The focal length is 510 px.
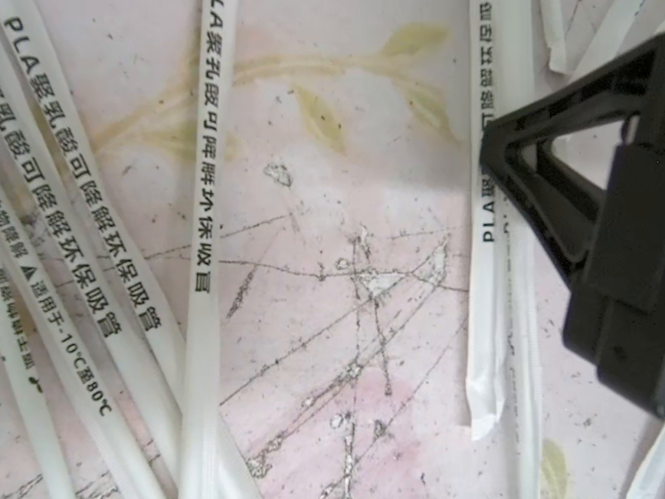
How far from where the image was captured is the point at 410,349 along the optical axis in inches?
7.40

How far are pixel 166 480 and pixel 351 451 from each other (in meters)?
0.063

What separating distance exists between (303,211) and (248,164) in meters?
0.023

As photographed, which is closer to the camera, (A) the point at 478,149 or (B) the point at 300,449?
(B) the point at 300,449

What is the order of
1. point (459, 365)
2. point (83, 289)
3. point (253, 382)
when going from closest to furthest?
1. point (83, 289)
2. point (253, 382)
3. point (459, 365)

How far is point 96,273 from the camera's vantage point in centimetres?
14.8

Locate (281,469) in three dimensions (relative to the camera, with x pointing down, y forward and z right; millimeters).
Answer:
(69, 169, -18)

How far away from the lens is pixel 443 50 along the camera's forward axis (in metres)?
0.198

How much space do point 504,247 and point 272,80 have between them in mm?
105

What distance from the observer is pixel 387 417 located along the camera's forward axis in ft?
0.602

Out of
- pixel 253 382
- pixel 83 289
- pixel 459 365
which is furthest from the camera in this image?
pixel 459 365

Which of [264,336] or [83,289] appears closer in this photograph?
[83,289]

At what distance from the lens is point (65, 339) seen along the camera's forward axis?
14.4 cm

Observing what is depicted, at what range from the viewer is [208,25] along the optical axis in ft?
0.523

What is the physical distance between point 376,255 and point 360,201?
0.061 ft

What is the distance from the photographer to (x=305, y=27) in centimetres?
17.9

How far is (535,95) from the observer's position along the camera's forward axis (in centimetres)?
21.3

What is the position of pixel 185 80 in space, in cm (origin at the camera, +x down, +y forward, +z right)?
(-5.0, 16.4, -4.8)

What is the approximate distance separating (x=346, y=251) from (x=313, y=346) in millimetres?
33

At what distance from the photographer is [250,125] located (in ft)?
0.560

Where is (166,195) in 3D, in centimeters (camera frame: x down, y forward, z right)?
(-1.6, 16.0, -5.3)

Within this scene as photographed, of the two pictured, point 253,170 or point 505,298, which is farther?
point 505,298

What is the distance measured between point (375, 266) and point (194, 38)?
93 millimetres
